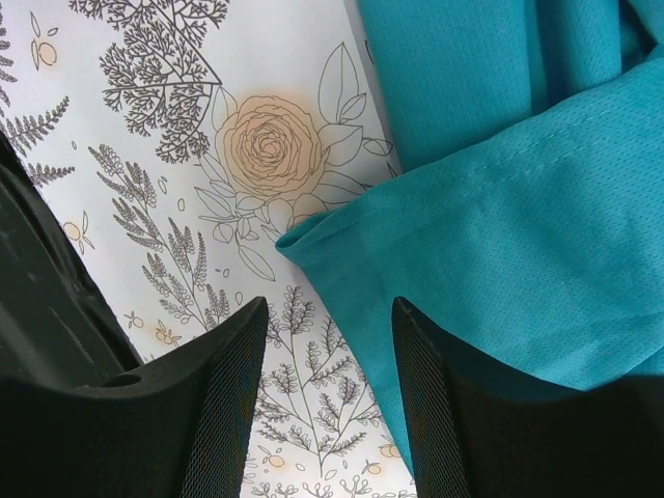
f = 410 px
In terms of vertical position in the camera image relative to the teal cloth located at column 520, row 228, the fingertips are further down.
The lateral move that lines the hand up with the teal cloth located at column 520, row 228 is 60 mm right.
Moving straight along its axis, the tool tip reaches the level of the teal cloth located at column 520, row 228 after 6 mm.
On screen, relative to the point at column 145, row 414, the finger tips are higher.
